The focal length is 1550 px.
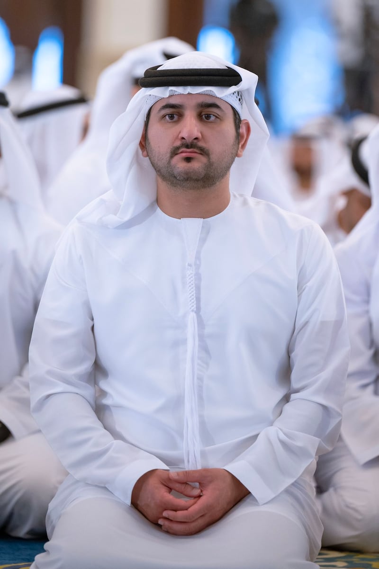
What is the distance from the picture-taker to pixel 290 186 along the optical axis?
16.3m

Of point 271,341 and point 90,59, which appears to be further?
point 90,59

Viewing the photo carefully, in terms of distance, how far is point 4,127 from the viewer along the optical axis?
705 centimetres

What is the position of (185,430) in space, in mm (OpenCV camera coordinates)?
(-11, 465, 4949)

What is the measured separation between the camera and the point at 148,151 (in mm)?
5203

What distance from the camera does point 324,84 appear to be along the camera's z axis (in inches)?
1014

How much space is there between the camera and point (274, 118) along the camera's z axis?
84.2ft

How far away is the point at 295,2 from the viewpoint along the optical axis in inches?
988

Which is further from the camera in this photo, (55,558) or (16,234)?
(16,234)

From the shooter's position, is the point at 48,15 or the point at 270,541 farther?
the point at 48,15

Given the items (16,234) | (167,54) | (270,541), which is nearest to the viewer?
(270,541)

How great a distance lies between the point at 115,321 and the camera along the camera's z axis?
17.1ft

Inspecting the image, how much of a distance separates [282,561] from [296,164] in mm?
12169

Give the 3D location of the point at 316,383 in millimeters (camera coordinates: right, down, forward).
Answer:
(411, 320, 5023)

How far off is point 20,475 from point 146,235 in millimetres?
1099

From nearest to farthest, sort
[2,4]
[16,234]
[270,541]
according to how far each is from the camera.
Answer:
[270,541] → [16,234] → [2,4]

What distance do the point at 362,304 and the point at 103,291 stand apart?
186 centimetres

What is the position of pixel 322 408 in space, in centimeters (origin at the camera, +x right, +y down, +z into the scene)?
(43, 40, 502)

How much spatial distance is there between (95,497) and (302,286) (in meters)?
1.05

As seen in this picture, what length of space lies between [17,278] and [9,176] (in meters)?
0.55

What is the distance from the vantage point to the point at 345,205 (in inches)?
380

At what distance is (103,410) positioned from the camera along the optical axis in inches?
207

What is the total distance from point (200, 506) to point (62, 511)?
1.55 ft
